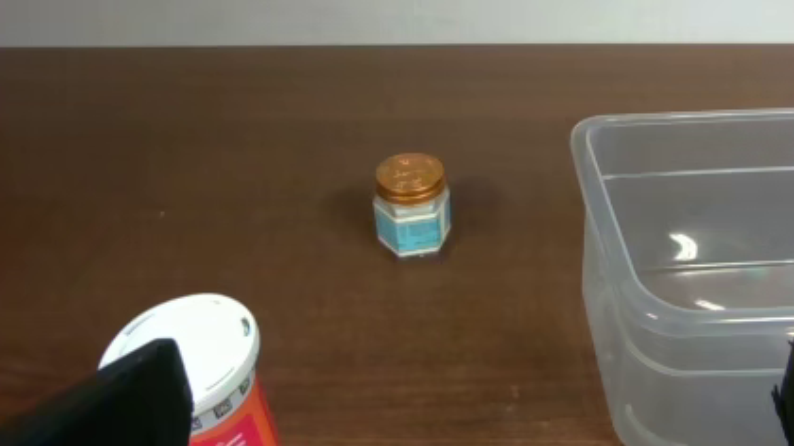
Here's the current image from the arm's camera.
For this image, determine the depth of the white cap.
~6.4 inches
Any idea how wide the gold-lidded Tiger Balm jar is?
~1.6 inches
If you measured the gold-lidded Tiger Balm jar with a tape, what would you get along its longest side?
~2.3 inches
